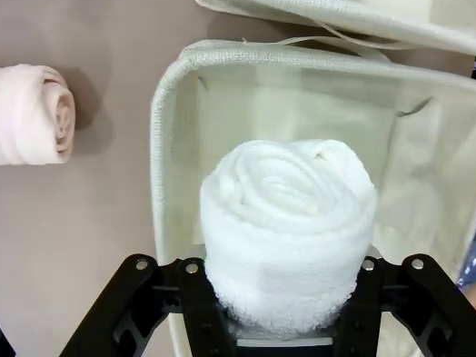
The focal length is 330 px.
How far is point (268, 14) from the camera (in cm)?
23.1
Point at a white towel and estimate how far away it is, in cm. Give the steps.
Pixel: (288, 209)
Edge pixels: (204, 238), (371, 238)
Span in pixels = 371 − 204 = 167 px
Real span ≈ 5.0 cm
Distance from the camera = focal length × real span ÷ span in pixels = 330 × 5.0 ÷ 167 = 9.9 cm
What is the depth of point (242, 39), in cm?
25.2
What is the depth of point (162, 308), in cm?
10.0
